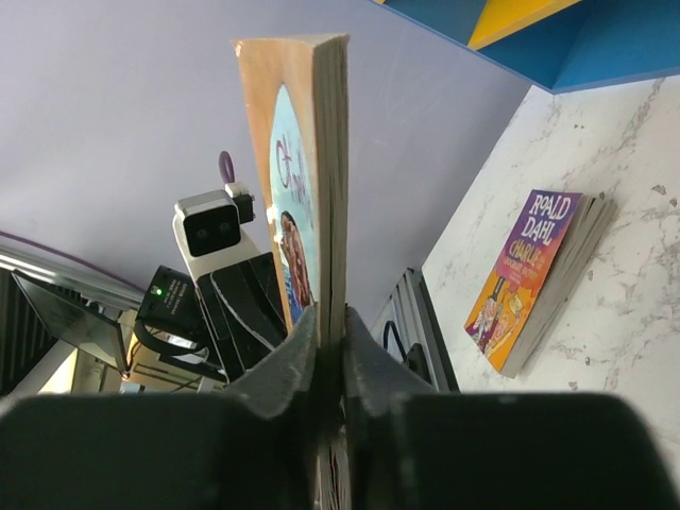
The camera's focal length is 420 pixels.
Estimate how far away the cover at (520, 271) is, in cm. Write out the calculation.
Physical size ≈ 19.4 cm
Opposite edges: (481, 350), (560, 192)
Size in pixels = sqrt((560 - 481)^2 + (350 - 192)^2) = 177 px
Depth = focal length * physical size / size in pixels = 420 * 19.4 / 177 = 46.0 cm
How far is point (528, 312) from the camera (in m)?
0.412
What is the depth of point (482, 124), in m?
0.714
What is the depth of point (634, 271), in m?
0.347
